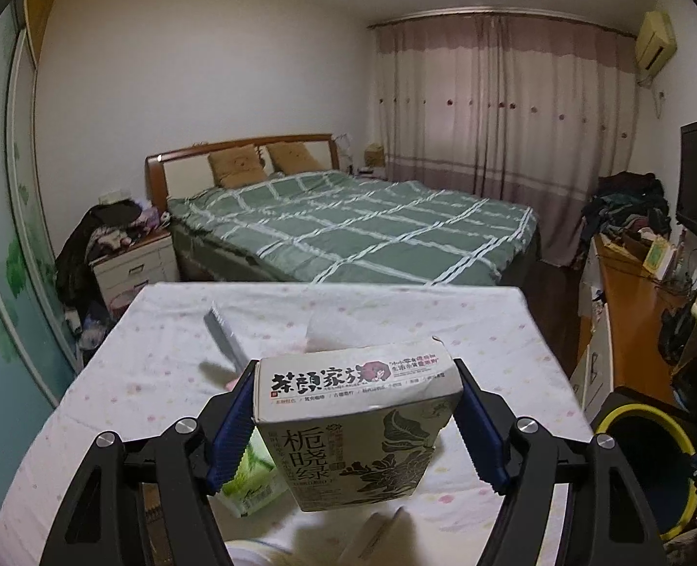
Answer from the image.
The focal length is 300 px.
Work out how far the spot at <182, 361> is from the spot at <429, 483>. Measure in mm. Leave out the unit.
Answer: 302
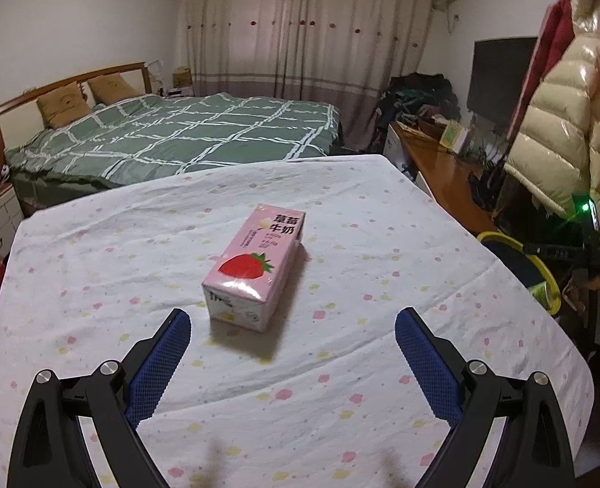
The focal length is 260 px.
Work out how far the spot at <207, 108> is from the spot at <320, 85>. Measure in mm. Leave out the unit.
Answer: 1495
